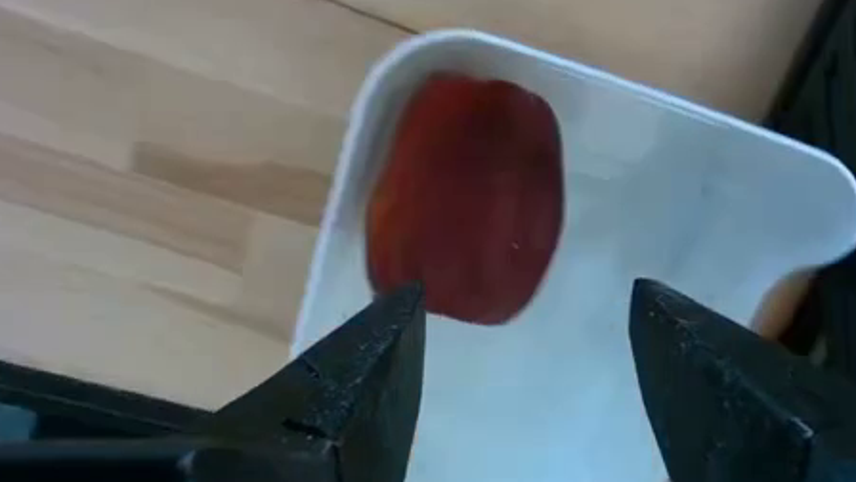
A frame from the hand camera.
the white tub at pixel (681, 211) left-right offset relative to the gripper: 0.07 metres right
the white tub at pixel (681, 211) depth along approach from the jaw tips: 0.13 metres
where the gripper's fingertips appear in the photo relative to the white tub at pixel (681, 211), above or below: below
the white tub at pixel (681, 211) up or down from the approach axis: down
